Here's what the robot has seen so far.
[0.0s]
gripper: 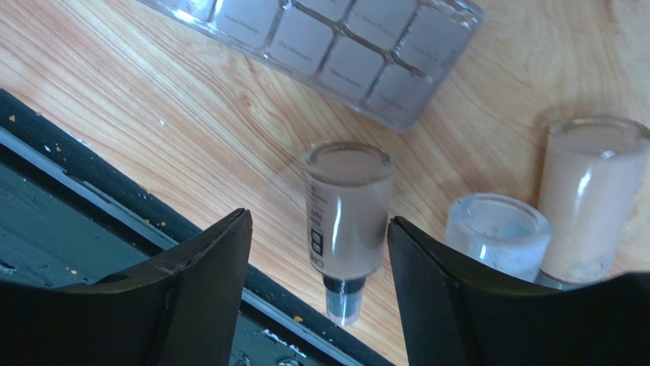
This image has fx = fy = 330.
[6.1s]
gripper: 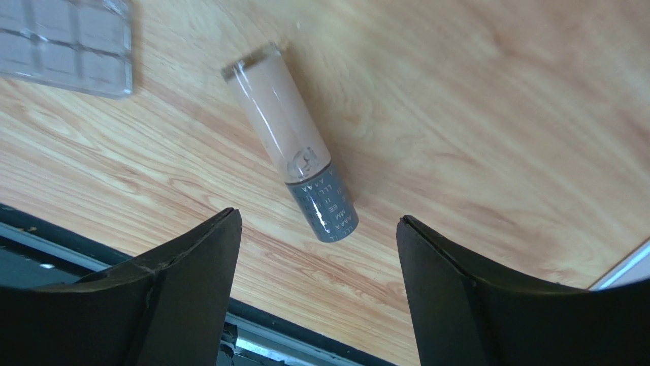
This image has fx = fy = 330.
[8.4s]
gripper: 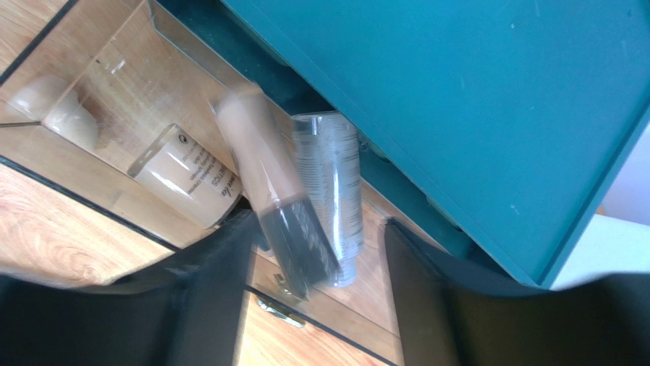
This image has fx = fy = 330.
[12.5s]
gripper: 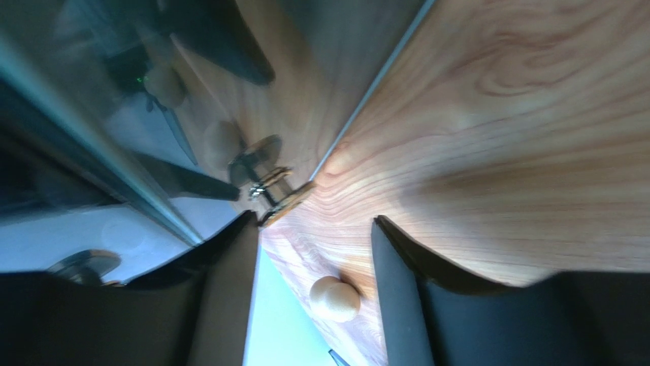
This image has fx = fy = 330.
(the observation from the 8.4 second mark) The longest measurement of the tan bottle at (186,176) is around 0.05 meters.
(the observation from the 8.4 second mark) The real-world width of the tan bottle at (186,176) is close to 0.03 meters.
